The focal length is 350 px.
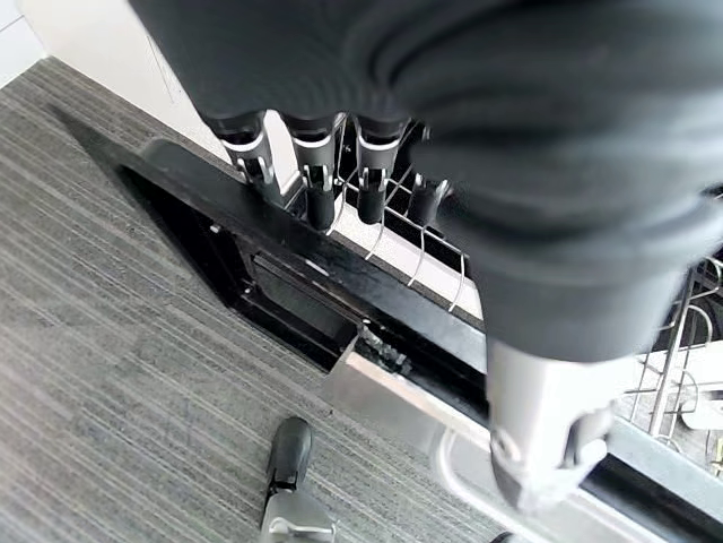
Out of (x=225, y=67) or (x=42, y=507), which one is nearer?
(x=225, y=67)

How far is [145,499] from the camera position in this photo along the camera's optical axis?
23.64 inches

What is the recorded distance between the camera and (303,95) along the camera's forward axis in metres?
0.07

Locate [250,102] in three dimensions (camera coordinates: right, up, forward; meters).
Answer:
(-0.027, 0.043, 0.080)

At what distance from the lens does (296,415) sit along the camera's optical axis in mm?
672

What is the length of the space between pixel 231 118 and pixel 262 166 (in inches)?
1.21

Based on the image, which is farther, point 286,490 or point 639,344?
point 286,490

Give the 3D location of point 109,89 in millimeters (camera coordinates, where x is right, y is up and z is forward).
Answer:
(-613, 476, 824)

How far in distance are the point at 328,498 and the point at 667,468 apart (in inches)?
24.57

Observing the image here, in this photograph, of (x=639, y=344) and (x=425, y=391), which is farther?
(x=425, y=391)

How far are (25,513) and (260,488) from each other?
380 mm

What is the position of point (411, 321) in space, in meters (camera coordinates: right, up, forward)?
(0.015, -0.011, 0.125)

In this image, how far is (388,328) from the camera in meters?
0.14

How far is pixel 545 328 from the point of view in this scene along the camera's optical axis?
0.231 feet

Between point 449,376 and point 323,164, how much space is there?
0.10 m

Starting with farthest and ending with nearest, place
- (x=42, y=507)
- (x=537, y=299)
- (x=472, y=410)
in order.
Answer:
(x=42, y=507) > (x=472, y=410) > (x=537, y=299)

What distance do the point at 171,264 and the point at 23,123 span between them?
48.9 cm

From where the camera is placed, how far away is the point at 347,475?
653mm

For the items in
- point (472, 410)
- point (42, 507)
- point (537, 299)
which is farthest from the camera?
point (42, 507)

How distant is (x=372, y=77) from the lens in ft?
0.20

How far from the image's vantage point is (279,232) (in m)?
0.13

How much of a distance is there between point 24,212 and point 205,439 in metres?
0.60

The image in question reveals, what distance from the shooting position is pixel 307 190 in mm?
159
